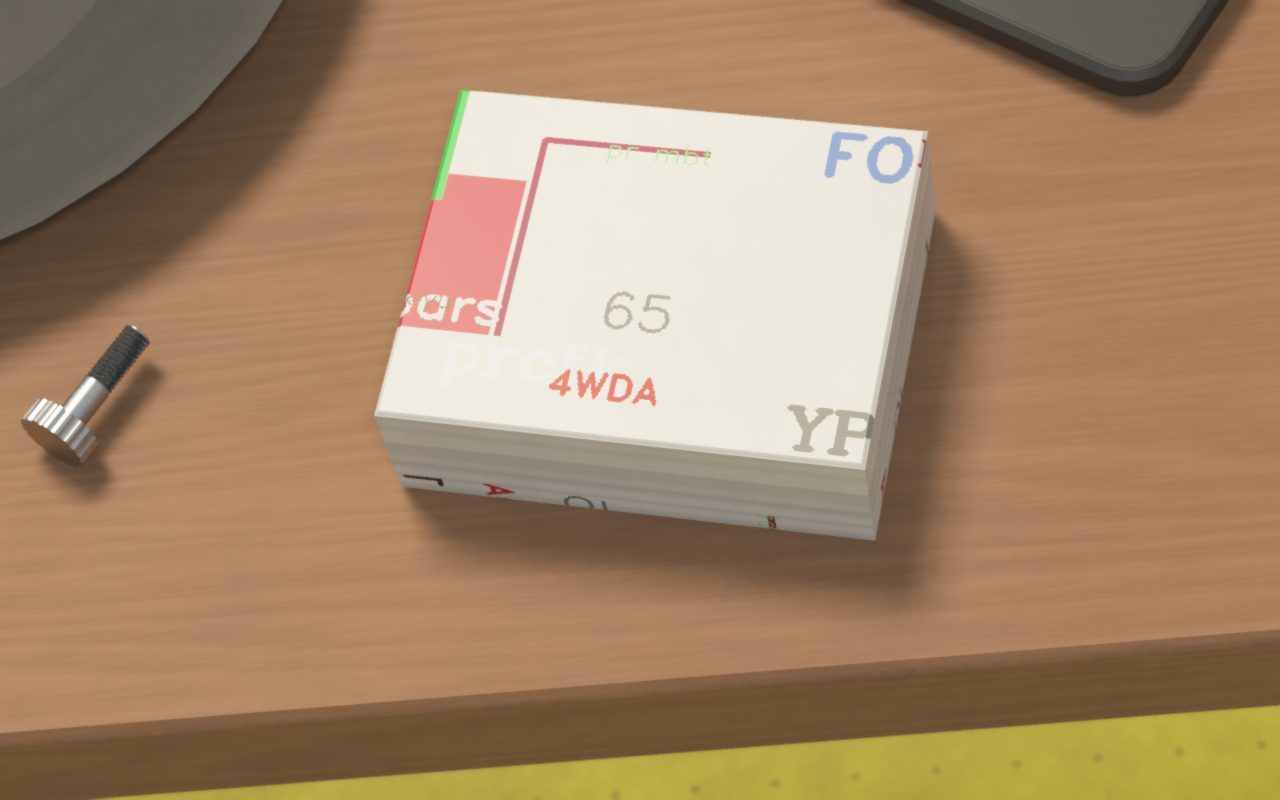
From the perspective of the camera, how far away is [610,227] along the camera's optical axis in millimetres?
648

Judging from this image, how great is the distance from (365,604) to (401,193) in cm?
9.0

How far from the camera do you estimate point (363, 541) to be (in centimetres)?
65.3

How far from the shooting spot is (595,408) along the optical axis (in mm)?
628

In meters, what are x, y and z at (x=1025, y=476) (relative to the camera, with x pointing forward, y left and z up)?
(0.643, -0.070, -0.014)

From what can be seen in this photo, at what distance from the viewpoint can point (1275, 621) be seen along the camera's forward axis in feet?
2.04

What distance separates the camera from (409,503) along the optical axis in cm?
65.6

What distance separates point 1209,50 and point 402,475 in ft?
0.58

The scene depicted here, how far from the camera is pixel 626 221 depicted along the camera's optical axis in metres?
0.65

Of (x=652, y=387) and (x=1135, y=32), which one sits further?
(x=1135, y=32)

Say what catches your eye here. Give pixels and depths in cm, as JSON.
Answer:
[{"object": "bolt", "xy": [83, 402], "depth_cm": 66.5}]

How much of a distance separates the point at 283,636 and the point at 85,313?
85 mm

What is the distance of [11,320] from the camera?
0.69 meters

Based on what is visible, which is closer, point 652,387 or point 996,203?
point 652,387

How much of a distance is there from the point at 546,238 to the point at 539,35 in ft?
0.24

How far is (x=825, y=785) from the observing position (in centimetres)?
130.0

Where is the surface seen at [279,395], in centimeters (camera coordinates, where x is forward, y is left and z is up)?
(67.2, 6.9, 0.1)
